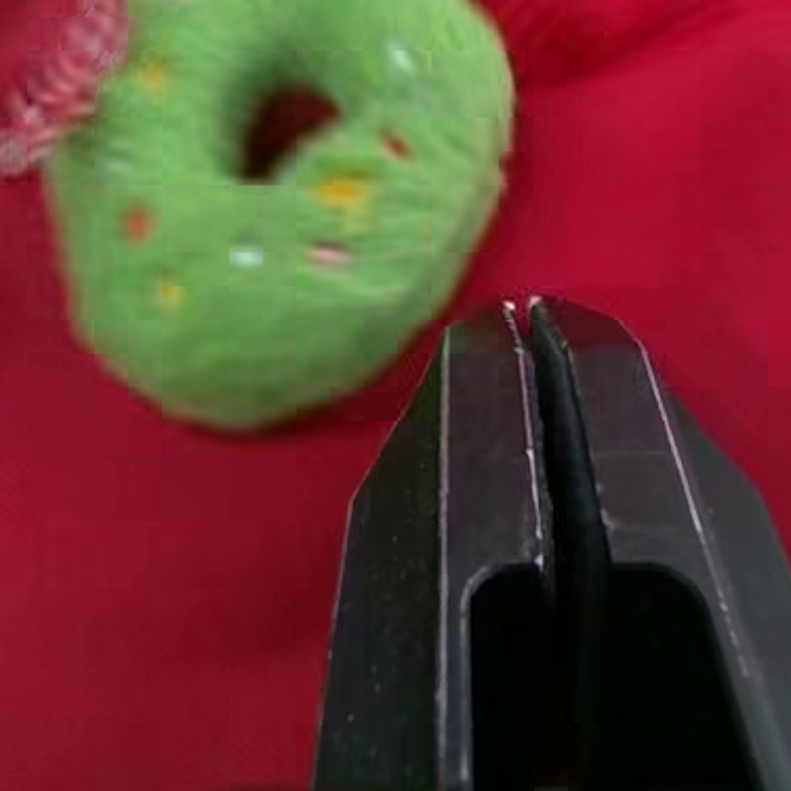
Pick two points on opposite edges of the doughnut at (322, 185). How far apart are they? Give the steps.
Real size ≈ 4.9 cm
Edges: (98, 91), (474, 249)
Size in the image = √((474 - 98)² + (249 - 91)²) = 408 px
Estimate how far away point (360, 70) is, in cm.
10.1
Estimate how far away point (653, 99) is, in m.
0.115
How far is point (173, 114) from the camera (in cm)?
9.7
